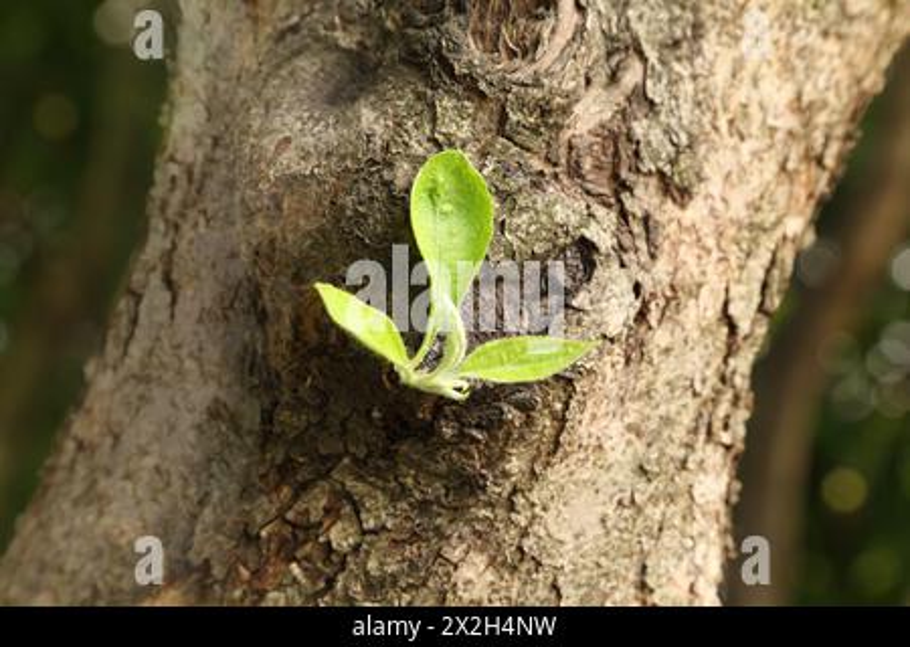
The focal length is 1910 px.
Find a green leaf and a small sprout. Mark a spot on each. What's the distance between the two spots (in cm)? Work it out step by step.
Green leaf: at (451, 221), depth: about 44.9 cm
Small sprout: at (449, 280), depth: about 44.7 cm
Gap in the image plane: about 1.4 cm
Depth gap = 44.9 - 44.7 = 0.2 cm
Distance = sqrt(gap in the image plane^2 + depth gap^2) = sqrt(1.4^2 + 0.2^2) = 1.4 cm
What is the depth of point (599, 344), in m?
0.469
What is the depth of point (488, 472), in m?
0.480
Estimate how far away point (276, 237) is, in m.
0.482
